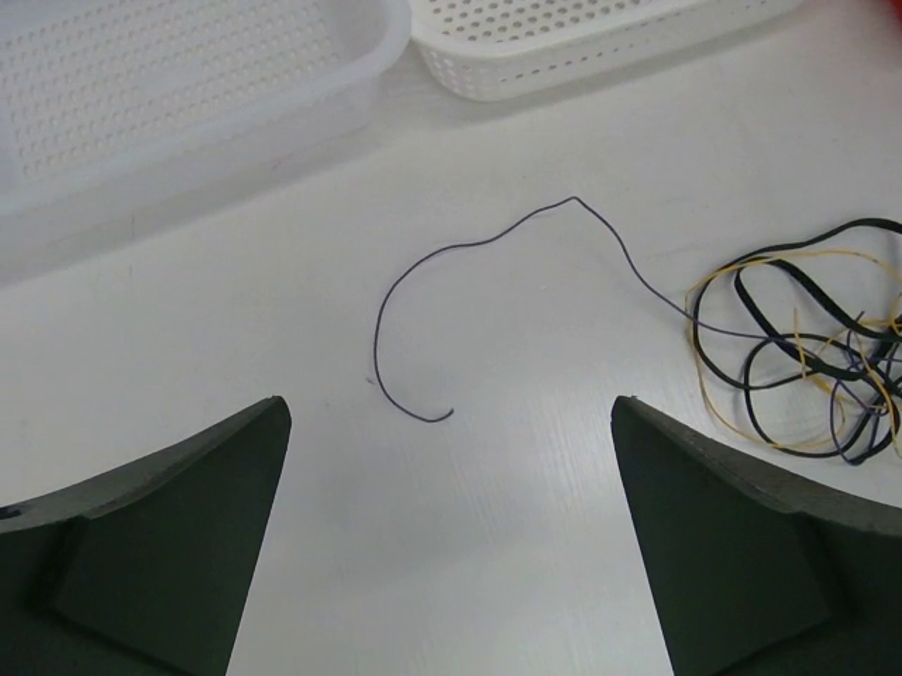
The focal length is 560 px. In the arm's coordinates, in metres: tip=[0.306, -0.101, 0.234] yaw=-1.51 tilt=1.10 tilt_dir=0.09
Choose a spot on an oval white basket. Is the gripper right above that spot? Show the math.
Oval white basket: pixel (493, 49)
Where the gripper would land: (475, 442)
Gap right in the image ≈ 0.016 m
Gap up in the image ≈ 0.221 m
Image right, in the arm's axes = (cos(yaw), sin(yaw)) = (cos(-1.51), sin(-1.51)) = (0.061, -0.998)
Image up, in the arm's axes = (-sin(yaw), cos(yaw)) = (0.998, 0.061)
Move = gap right × image right + gap up × image up = 0.016 × (0.061, -0.998) + 0.221 × (0.998, 0.061) = (0.222, -0.002) m
Target = tip + move = (0.306, -0.101) + (0.222, -0.002) = (0.528, -0.103) m
Distance to move = √(0.222² + (-0.002)²) = 0.222 m
Lined up (within 0.02 m)? 0.222 ≥ 0.02, so no
